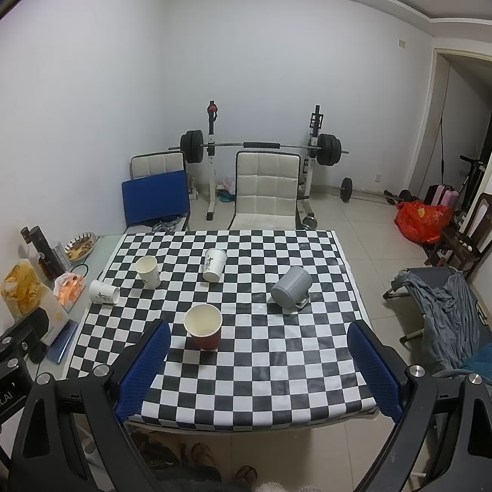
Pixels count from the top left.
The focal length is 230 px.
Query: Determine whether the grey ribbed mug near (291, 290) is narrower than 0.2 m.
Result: Yes.
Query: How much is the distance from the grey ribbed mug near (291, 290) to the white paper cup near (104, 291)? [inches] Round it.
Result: Around 22 in.
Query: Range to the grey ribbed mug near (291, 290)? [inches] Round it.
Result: 24 in or so.
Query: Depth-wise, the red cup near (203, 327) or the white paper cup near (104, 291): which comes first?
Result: The red cup is nearer.
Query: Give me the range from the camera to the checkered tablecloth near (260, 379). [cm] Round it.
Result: About 50 cm from the camera.
